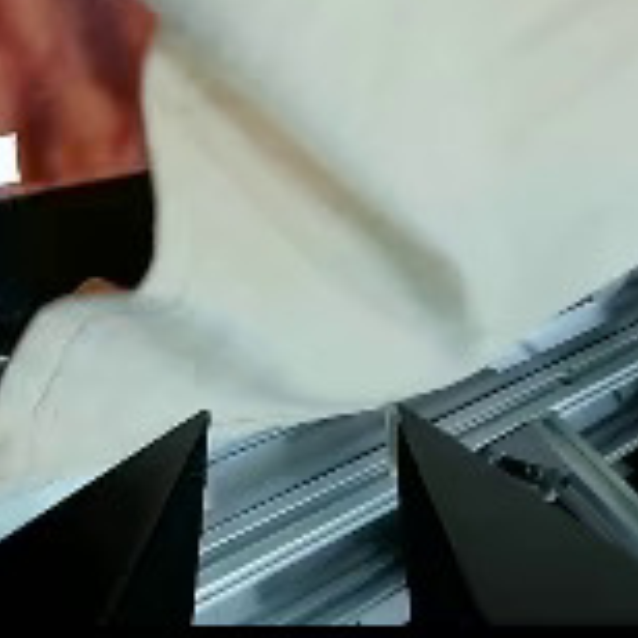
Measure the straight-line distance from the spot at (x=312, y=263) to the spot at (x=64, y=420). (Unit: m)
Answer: About 0.082 metres
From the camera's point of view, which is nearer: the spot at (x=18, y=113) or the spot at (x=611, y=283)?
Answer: The spot at (x=18, y=113)
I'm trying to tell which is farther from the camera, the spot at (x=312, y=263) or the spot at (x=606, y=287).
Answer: The spot at (x=606, y=287)
